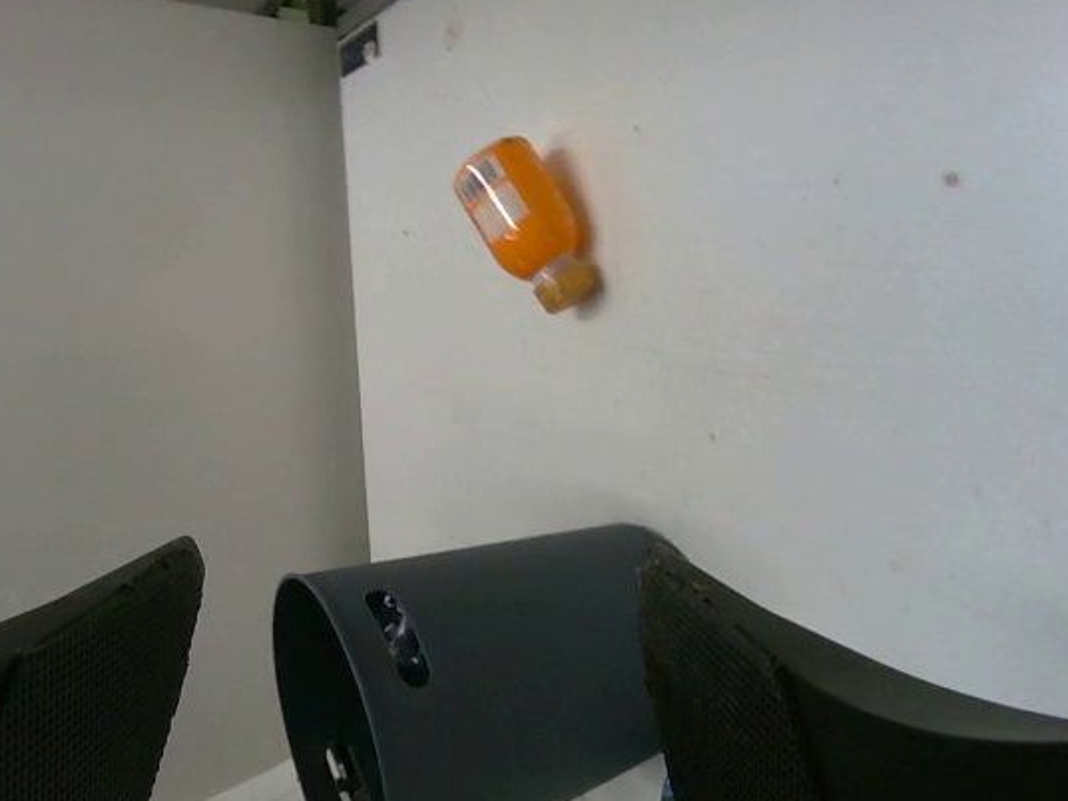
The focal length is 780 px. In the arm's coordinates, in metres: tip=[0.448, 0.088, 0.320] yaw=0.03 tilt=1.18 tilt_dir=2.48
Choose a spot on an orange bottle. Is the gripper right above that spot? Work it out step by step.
Orange bottle: at (515, 202)
Going straight down, the gripper lands: right of the picture
Error right in the picture ≈ -0.346 m
Error up in the picture ≈ 0.095 m
Picture right, in the arm's axes = (cos(yaw), sin(yaw)) = (cos(0.03), sin(0.03)) = (1.000, 0.030)
Picture up, in the arm's axes = (-sin(yaw), cos(yaw)) = (-0.030, 1.000)
Move = error right × picture right + error up × picture up = -0.346 × (1.000, 0.030) + 0.095 × (-0.030, 1.000) = (-0.349, 0.085) m
Target = tip + move = (0.448, 0.088) + (-0.349, 0.085) = (0.099, 0.173) m
Length of the move = √((-0.349)² + 0.085²) = 0.359 m
Lined up (within 0.02 m)? 0.359 ≥ 0.02, so no
